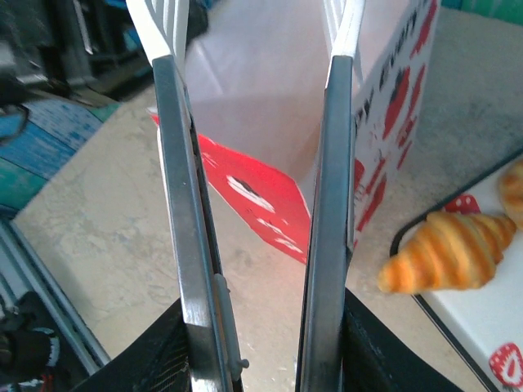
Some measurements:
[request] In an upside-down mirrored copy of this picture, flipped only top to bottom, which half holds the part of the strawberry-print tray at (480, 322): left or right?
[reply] right
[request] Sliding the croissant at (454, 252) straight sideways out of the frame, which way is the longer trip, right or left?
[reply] left
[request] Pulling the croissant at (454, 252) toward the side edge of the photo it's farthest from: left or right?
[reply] left
